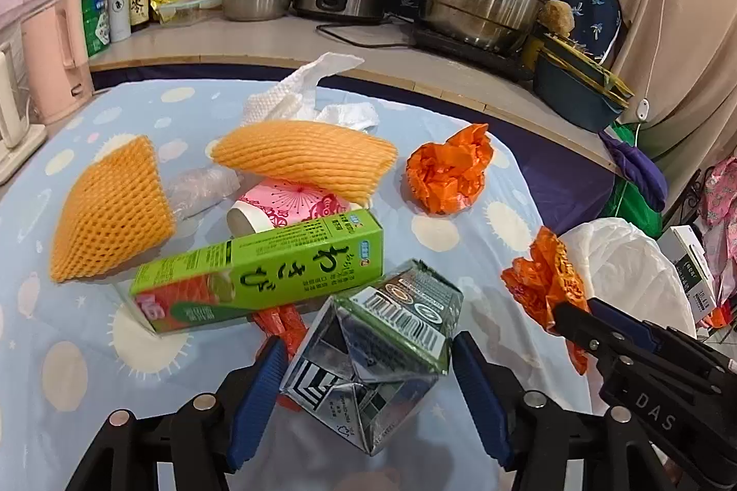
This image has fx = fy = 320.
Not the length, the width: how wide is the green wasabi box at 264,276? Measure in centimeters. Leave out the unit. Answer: 4.3
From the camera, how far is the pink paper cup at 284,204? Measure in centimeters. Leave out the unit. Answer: 19.8
